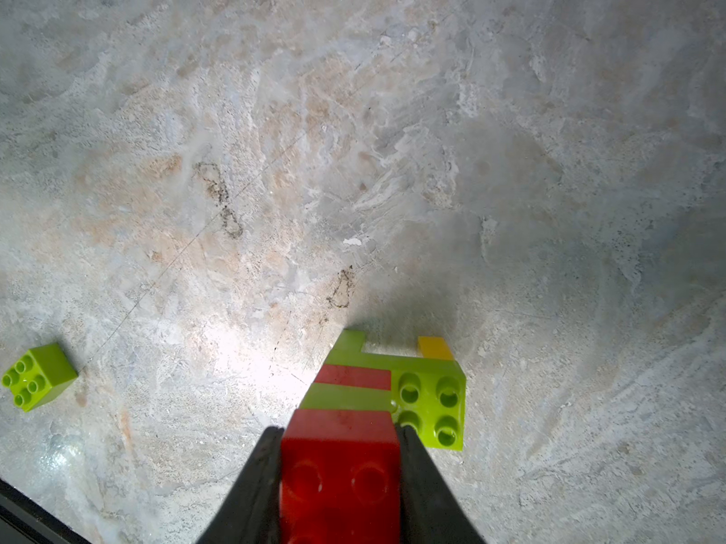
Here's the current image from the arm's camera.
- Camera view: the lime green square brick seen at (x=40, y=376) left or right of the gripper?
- left
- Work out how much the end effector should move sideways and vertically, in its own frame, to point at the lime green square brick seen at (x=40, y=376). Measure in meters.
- 0.212 m to the left, then 0.074 m down
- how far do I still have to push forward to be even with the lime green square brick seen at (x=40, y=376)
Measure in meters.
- 0.099 m
